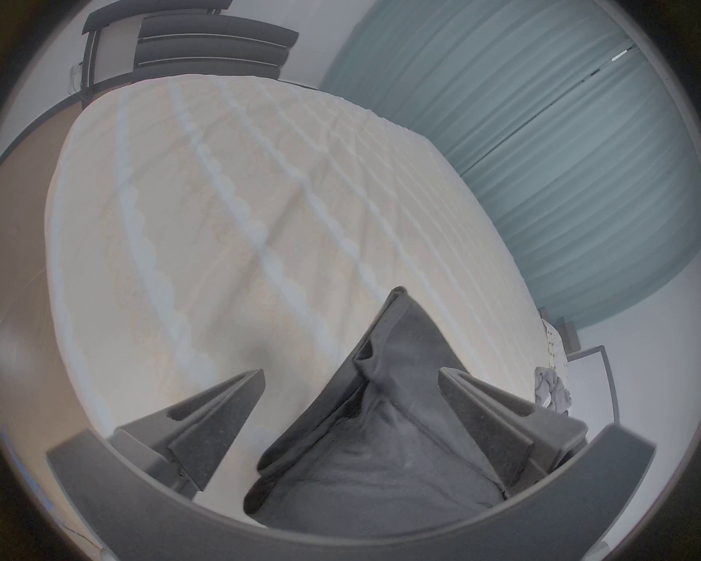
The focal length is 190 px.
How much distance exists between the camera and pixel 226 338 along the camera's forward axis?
9.7cm

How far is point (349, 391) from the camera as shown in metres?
0.123

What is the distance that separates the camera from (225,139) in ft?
0.486

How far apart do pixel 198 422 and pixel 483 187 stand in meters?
1.604

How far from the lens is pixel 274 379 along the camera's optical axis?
103mm

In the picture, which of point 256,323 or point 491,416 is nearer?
point 491,416

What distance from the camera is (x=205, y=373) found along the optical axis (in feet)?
0.274

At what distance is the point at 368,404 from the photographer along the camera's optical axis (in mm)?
123

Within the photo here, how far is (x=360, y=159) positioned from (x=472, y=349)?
13.69 inches

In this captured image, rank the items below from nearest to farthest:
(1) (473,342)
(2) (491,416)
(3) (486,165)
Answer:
1. (2) (491,416)
2. (1) (473,342)
3. (3) (486,165)

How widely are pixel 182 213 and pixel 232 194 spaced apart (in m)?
0.043

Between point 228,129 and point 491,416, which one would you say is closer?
point 491,416

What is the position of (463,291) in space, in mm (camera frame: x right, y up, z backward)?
(196, -18, -297)

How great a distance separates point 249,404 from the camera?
0.242 ft

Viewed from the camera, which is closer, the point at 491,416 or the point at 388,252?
the point at 491,416

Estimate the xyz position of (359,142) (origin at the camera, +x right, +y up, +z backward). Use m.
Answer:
(0.020, 0.265, -0.314)

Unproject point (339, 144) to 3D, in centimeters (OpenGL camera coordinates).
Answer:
(-1.5, 22.0, -26.5)

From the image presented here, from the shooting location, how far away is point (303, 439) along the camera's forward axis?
0.301 feet

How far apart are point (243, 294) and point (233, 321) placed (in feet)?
0.062

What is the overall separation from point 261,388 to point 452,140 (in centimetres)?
161.4

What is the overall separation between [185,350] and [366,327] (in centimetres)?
13.0

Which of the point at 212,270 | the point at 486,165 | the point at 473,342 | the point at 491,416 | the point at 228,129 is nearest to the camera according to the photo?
the point at 491,416

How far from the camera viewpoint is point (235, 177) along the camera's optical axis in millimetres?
140
